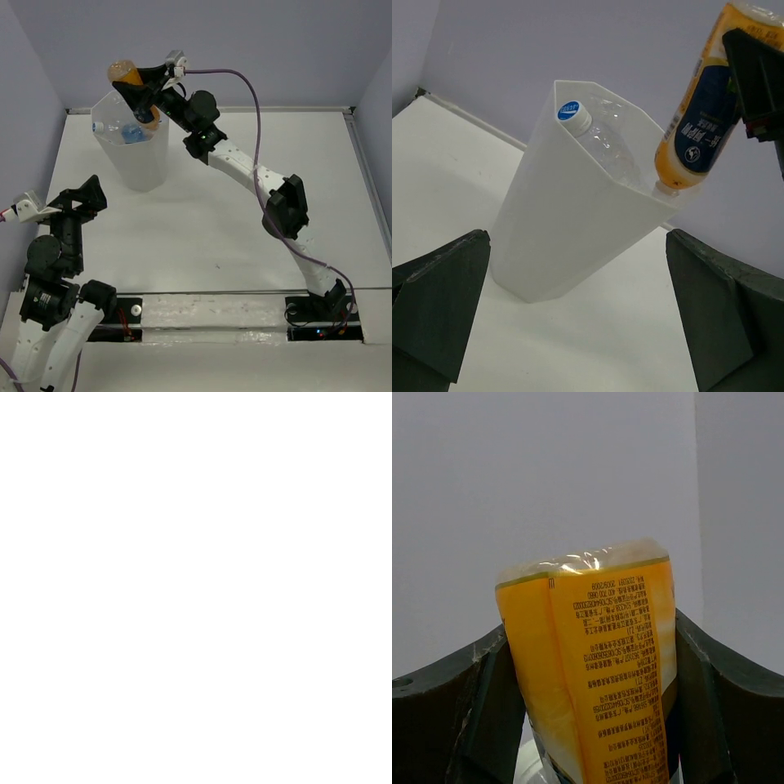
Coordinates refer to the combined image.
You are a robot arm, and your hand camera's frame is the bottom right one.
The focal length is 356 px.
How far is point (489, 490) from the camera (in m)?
0.458
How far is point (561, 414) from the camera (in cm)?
47.1
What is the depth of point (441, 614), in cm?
47.1
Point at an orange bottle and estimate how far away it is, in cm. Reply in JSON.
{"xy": [595, 667], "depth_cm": 10.4}
